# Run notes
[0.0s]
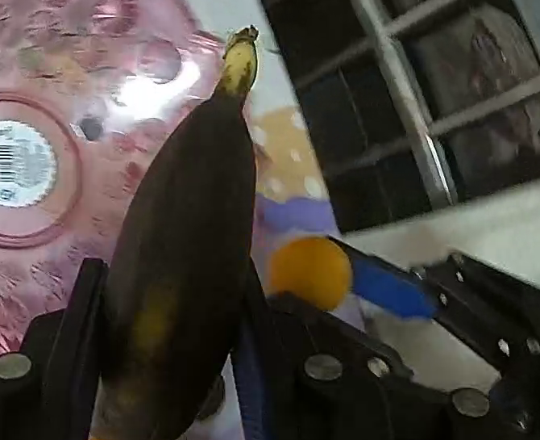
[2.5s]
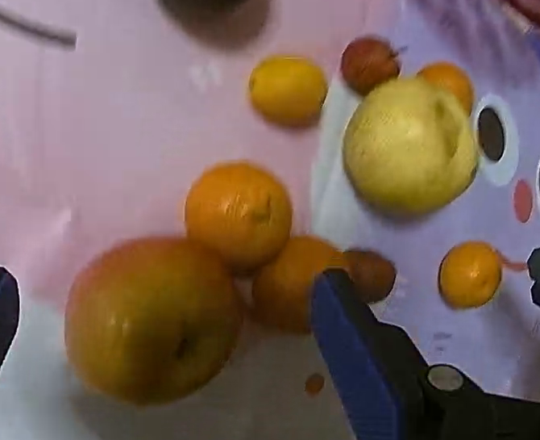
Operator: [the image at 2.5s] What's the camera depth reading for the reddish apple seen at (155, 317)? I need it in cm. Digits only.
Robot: 15.2
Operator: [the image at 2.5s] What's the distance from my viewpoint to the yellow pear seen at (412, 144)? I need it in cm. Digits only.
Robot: 21.2
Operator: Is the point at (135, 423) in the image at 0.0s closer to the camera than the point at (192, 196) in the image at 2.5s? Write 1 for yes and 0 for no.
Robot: 1
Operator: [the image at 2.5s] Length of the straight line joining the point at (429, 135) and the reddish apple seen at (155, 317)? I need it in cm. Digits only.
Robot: 14.0
